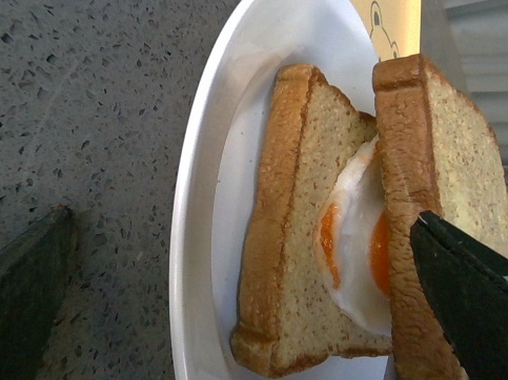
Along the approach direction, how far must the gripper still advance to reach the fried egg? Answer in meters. ~0.046m
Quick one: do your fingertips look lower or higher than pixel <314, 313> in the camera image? higher
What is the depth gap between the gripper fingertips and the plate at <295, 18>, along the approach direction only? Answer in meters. ~0.077m
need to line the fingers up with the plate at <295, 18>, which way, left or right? right
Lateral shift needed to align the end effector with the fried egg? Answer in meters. 0.049m right
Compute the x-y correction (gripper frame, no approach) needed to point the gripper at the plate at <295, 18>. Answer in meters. 0.025m right, 0.029m up
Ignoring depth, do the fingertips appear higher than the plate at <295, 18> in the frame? no
